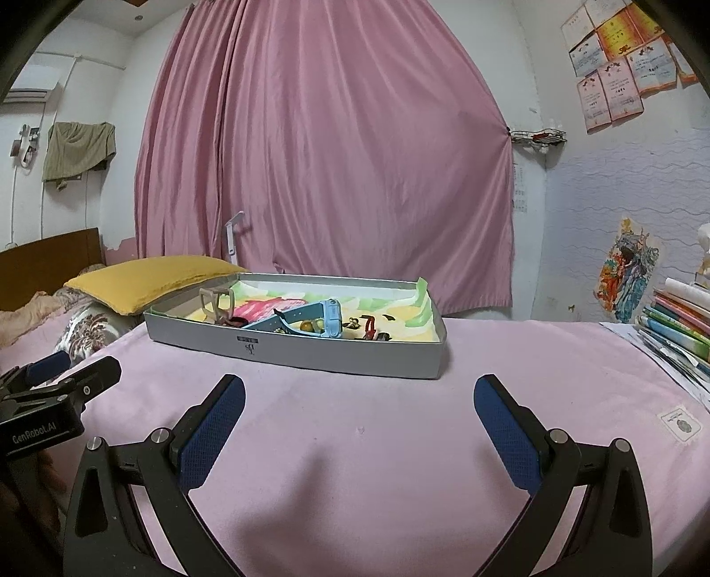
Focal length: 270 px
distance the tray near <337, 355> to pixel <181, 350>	19 cm
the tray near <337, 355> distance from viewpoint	24 cm
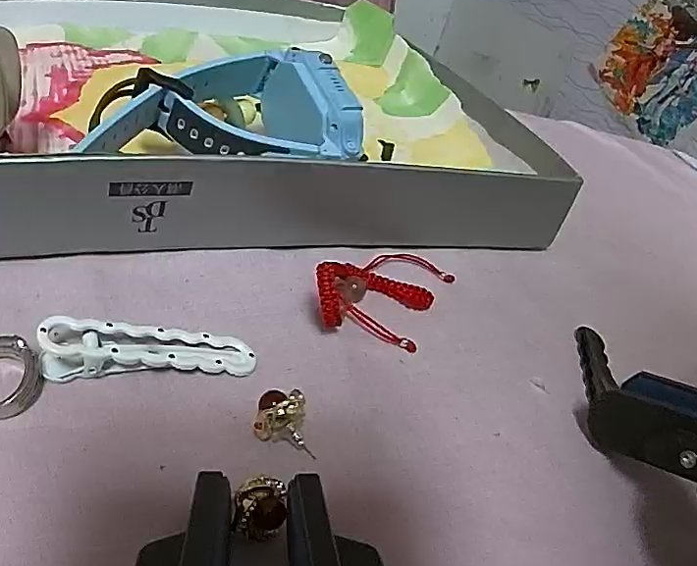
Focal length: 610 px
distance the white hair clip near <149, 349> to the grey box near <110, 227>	4 cm
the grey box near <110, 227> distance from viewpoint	16 cm
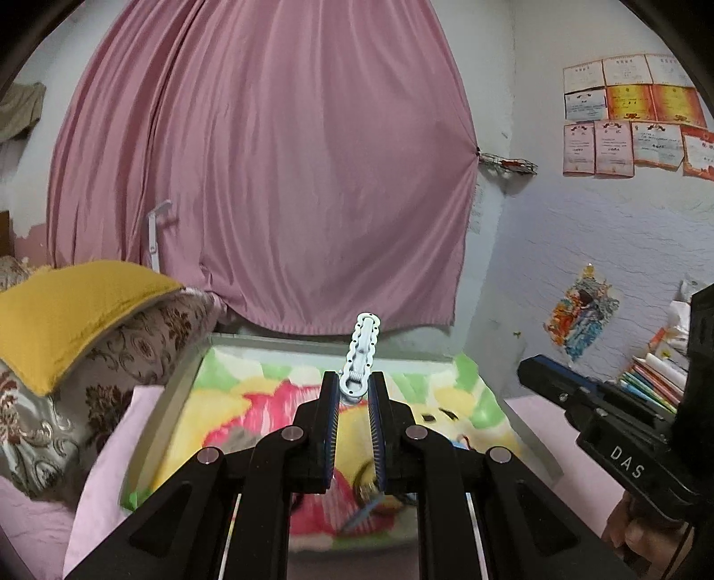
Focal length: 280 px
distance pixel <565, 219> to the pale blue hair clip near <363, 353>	129 cm
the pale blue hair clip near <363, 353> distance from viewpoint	14 cm
